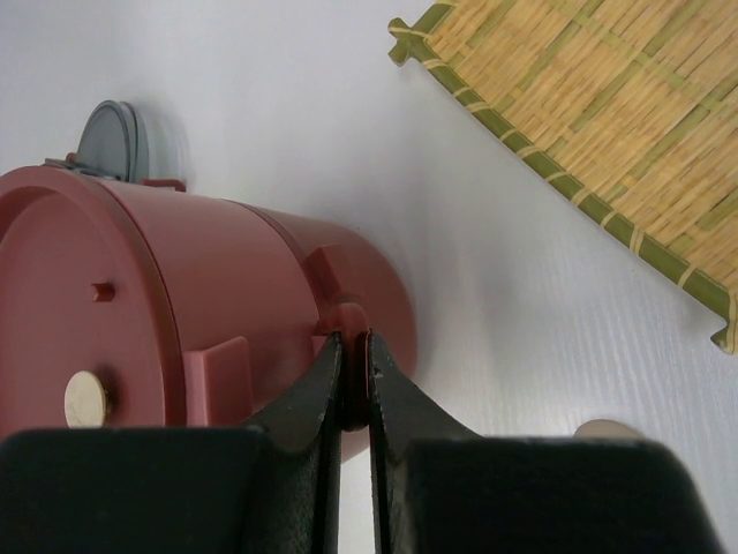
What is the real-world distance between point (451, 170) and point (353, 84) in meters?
0.089

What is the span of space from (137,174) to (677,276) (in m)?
0.351

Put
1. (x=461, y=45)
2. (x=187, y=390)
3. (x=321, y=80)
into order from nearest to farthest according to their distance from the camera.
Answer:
1. (x=187, y=390)
2. (x=461, y=45)
3. (x=321, y=80)

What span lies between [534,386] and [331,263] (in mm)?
128

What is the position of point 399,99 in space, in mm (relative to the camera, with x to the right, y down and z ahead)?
(18, -106, 264)

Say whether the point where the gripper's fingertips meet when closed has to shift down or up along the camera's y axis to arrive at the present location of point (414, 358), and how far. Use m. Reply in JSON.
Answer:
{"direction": "down", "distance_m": 0.023}

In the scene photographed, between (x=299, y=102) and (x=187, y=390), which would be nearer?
(x=187, y=390)

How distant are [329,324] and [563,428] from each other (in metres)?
0.140

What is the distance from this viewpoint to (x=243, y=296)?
0.442 feet

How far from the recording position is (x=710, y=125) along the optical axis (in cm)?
18.2

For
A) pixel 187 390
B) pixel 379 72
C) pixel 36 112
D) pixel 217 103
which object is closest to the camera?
pixel 187 390

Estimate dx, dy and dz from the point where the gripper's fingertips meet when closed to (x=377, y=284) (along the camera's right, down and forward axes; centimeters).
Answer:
(0.8, -1.8, 8.5)

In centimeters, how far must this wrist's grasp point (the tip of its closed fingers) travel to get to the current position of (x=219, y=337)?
4.5

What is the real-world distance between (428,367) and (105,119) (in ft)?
1.127

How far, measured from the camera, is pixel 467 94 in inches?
8.91

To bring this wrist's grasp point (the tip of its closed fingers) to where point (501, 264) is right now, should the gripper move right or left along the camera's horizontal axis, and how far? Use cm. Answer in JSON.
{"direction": "right", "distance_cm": 7.2}

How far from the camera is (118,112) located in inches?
14.46

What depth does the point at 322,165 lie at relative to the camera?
0.294 metres

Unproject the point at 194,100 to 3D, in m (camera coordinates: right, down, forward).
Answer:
(-0.141, -0.145, 0.362)

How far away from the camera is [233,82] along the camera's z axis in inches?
13.34

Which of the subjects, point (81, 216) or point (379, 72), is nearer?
point (81, 216)

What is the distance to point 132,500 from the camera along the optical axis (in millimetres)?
31

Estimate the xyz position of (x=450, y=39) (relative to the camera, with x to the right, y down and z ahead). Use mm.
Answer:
(42, -123, 229)

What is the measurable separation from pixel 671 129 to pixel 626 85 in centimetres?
2.8

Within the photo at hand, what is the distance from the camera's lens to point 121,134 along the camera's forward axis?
359mm

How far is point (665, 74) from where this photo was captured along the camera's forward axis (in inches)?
7.53

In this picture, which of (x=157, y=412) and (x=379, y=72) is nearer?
(x=157, y=412)
